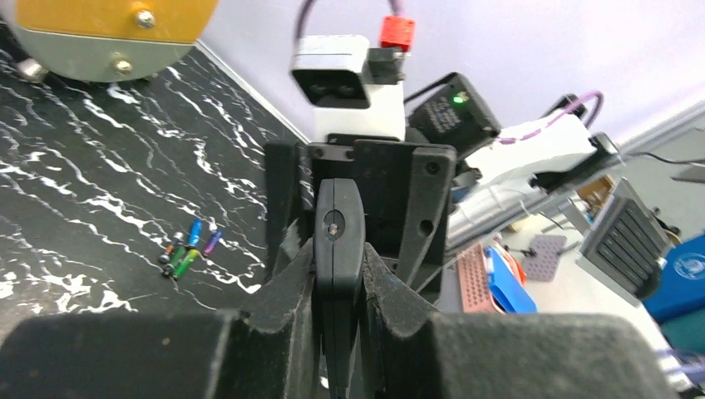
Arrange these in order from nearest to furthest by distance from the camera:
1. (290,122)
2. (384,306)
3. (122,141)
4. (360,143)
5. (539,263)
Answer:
(384,306) < (360,143) < (122,141) < (290,122) < (539,263)

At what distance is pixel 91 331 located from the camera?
0.107 feet

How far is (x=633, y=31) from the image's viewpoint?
606 millimetres

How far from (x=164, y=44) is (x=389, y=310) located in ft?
1.768

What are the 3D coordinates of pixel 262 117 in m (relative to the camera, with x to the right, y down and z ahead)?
(-0.168, -0.172, 0.722)

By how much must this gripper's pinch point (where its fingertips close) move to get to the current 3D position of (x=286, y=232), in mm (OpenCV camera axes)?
(-34, 0, 68)

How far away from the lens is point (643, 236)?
31.44 inches

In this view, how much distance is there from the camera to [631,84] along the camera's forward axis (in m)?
0.658

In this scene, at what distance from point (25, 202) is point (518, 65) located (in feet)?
2.514

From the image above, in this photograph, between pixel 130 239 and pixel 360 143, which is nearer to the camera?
pixel 360 143

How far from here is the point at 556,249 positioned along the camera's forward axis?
9.177 feet

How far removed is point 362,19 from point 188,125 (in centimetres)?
37.5

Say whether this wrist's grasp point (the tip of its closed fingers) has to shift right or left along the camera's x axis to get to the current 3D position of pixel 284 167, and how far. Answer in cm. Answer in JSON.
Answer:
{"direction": "left", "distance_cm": 3.6}

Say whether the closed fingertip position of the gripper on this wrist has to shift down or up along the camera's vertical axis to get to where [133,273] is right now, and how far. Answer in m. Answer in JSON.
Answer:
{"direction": "down", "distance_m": 0.061}

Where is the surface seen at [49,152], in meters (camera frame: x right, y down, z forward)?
(-0.334, -0.057, 0.399)

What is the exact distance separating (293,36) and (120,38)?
1.191 ft

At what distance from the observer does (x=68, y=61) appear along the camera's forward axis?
0.412 meters

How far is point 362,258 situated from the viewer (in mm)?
97

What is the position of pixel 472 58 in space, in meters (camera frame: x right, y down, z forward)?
(0.242, -0.276, 0.682)

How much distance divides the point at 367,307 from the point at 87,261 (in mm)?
396

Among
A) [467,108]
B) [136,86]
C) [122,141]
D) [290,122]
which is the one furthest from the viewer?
[290,122]

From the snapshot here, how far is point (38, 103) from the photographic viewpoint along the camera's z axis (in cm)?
41.9

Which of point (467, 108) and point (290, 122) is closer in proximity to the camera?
point (467, 108)

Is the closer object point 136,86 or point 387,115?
point 387,115

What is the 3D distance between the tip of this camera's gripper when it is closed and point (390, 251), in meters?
0.100

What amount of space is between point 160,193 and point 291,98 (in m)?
0.414

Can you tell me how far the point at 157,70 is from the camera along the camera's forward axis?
0.521 metres
